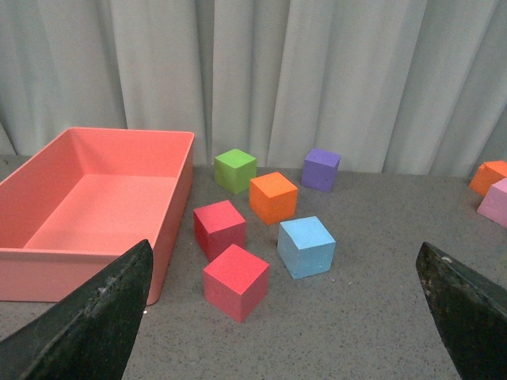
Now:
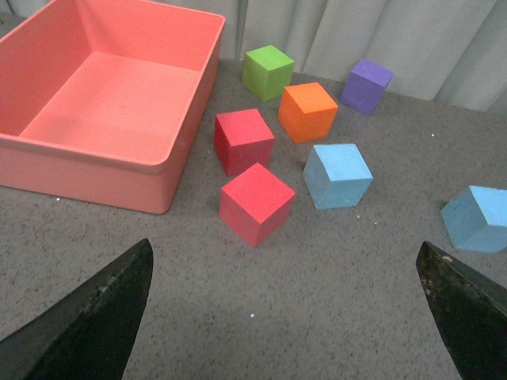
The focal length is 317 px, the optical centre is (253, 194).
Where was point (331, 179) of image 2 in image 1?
[299, 248]
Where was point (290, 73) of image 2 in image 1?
[254, 168]
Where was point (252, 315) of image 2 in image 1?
out of view
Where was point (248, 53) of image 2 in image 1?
[216, 157]
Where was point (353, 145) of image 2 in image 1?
[314, 217]
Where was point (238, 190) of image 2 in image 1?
[218, 269]
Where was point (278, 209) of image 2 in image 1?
[255, 281]
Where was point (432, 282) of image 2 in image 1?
on the gripper
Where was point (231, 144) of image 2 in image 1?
[209, 232]
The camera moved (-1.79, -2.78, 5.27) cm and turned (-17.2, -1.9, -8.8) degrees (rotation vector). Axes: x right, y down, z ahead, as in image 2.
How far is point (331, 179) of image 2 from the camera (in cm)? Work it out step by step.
Match in image 1: (299, 248)
Lens distortion: small
Corrected for the turn = (299, 248) rotated by (17.2, 1.9, 8.8) degrees = (308, 160)
Disparity in x = 308 - 331 = -23 px
Pixels from centre = 308 - 253 = 55 px
Depth = (focal length * move right - pixels from centre * move ahead) / disparity = (317 * (-1.79) - 55 * 5.27) / (-23) = (-567.43 - 289.85) / (-23) = -857.28 / (-23) = 37.3 cm
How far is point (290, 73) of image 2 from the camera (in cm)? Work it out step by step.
Match in image 1: (254, 168)
Lens distortion: small
Corrected for the turn = (254, 168) rotated by (17.2, 1.9, 8.8) degrees = (277, 68)
Disparity in x = 277 - 290 = -13 px
Pixels from centre = 277 - 253 = 24 px
Depth = (focal length * move right - pixels from centre * move ahead) / disparity = (317 * (-1.79) - 24 * 5.27) / (-13) = (-567.43 - 126.48) / (-13) = -693.91 / (-13) = 53.4 cm
